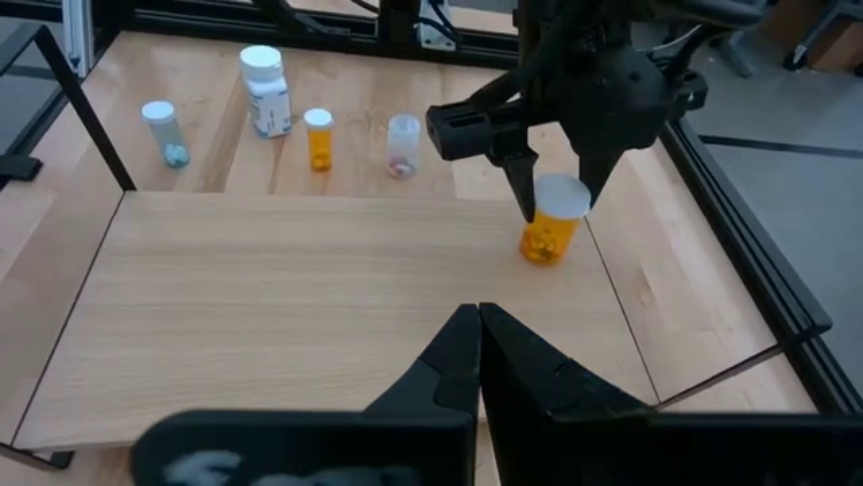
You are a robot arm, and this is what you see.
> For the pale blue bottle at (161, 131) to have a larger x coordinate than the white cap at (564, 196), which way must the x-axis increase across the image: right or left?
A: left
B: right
A: left
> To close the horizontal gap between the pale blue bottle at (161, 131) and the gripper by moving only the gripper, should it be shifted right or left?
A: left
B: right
A: left
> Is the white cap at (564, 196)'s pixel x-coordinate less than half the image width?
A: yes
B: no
B: no
